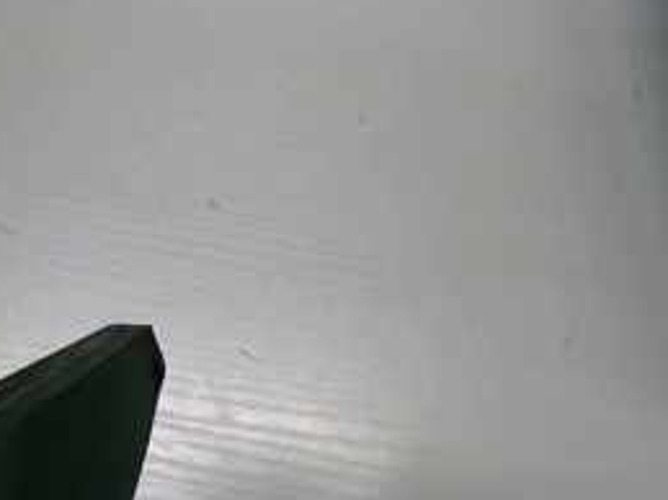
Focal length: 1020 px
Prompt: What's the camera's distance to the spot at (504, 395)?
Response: 366 mm, roughly.

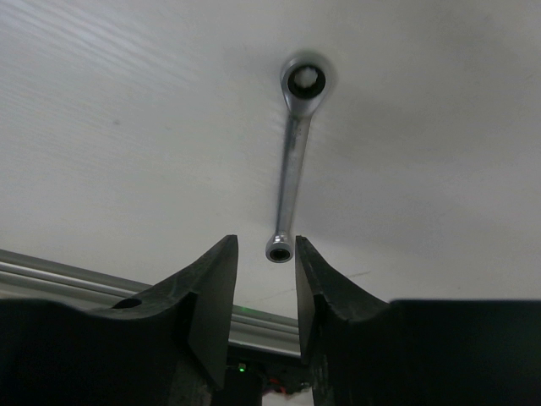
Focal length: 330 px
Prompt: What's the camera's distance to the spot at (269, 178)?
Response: 190 mm, roughly.

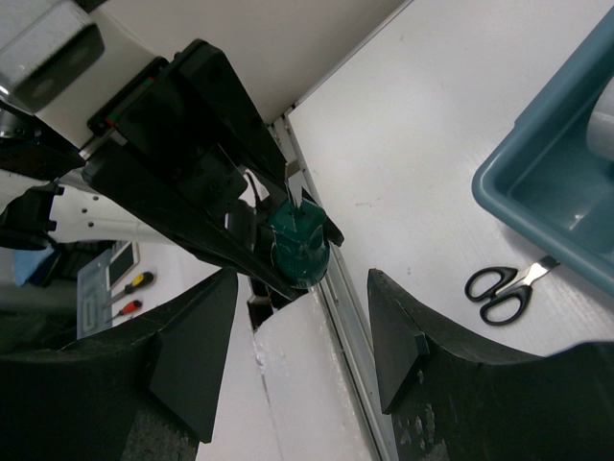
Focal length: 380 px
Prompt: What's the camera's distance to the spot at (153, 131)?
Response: 184 mm, roughly.

